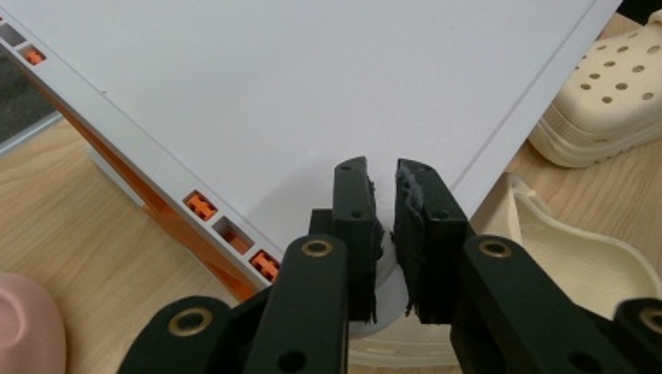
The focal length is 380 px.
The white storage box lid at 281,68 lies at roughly 12.8 cm from the camera.
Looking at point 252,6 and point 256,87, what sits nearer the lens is point 256,87.
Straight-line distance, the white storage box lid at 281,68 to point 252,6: 3.5 cm.
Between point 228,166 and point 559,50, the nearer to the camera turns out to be point 228,166.
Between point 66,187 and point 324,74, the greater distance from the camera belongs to point 66,187.
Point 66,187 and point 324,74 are 26.1 cm apart.
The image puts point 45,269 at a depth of 26.2 cm.
